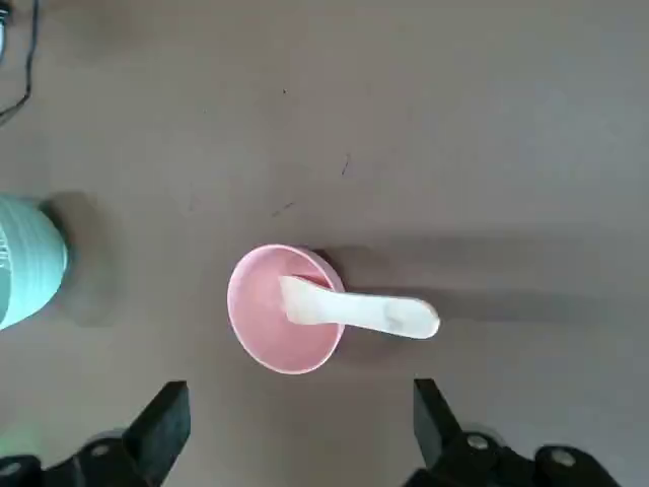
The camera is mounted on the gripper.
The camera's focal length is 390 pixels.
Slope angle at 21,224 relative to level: 71 deg
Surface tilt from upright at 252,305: 26 deg
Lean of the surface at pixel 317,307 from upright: 57 deg
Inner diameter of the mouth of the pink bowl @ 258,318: 10.9 cm
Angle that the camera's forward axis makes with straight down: 28 deg
